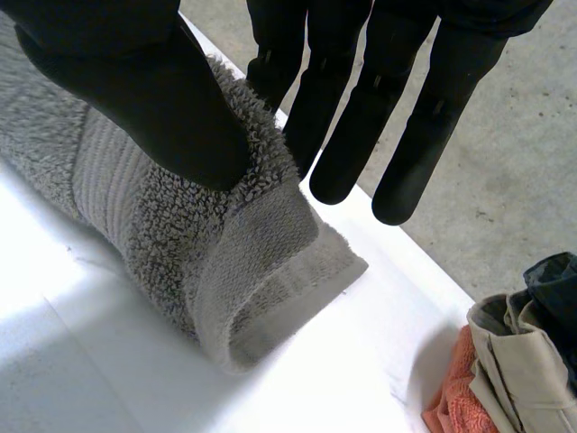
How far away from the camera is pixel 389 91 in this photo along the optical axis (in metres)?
0.126

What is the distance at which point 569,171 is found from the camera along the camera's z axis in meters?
0.503

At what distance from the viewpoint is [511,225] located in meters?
0.546

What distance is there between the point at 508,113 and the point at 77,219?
574 millimetres

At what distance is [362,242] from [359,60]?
0.337 m

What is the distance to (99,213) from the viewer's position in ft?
0.532

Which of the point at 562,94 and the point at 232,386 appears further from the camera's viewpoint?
the point at 562,94

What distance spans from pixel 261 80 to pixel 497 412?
0.725 ft

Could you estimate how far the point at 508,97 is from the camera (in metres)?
0.519

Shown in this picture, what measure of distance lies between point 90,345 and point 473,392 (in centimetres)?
21.5

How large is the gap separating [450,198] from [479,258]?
0.109 metres

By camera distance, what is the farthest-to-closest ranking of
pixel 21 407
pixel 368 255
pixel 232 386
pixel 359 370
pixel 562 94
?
pixel 562 94 > pixel 368 255 > pixel 359 370 > pixel 232 386 > pixel 21 407

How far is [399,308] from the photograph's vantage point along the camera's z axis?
14.45 inches

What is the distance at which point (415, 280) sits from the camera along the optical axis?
1.515ft

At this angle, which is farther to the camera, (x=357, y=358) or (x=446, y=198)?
(x=446, y=198)

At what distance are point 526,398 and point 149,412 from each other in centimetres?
18.8

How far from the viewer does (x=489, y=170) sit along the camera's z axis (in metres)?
0.545

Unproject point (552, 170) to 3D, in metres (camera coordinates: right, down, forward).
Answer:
(0.389, -0.062, 0.512)

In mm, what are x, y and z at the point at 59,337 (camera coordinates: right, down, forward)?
(-92, 51, 144)

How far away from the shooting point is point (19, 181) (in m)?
0.184

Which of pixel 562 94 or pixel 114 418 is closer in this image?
pixel 114 418

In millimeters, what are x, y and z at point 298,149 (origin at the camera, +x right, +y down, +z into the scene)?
(5, -25, 138)

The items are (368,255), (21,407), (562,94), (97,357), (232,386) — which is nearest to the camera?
(21,407)
